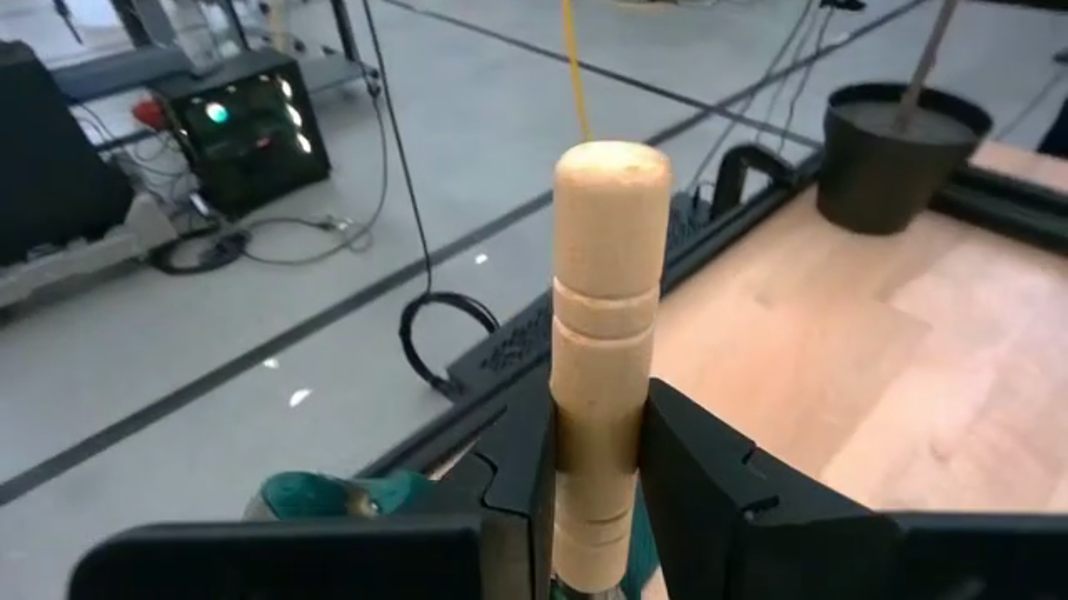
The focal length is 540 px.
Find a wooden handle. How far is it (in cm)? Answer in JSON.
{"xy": [613, 174], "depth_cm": 7.9}
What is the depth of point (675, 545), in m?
0.08
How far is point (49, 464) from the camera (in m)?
1.33
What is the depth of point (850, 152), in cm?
43.4
